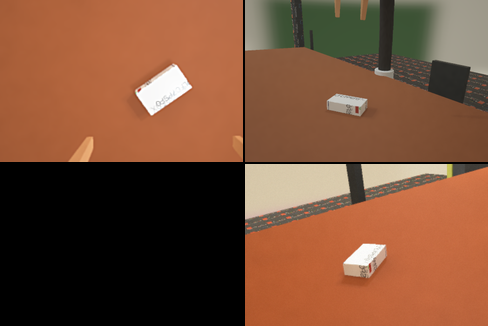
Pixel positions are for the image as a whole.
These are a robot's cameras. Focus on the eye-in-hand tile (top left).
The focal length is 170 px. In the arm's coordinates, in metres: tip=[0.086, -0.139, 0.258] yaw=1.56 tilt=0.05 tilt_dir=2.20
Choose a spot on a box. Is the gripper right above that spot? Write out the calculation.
Box: pixel (163, 89)
Going straight down, the gripper lands at: (142, 78)
Offset right in the image ~ 0.039 m
Offset up in the image ~ -0.018 m
Image right, in the arm's axes = (cos(yaw), sin(yaw)) = (cos(1.56), sin(1.56)) = (0.011, 1.000)
Image up, in the arm's axes = (-sin(yaw), cos(yaw)) = (-1.000, 0.011)
Move = offset right * image right + offset up * image up = 0.039 * (0.011, 1.000) + (-0.018) * (-1.000, 0.011) = (0.018, 0.039) m
New position = tip + move = (0.086, -0.139) + (0.018, 0.039) = (0.104, -0.100) m
Distance to move = sqrt(0.018**2 + 0.039**2) = 0.043 m
Lined up (within 0.02 m)? 0.043 >= 0.02, so no
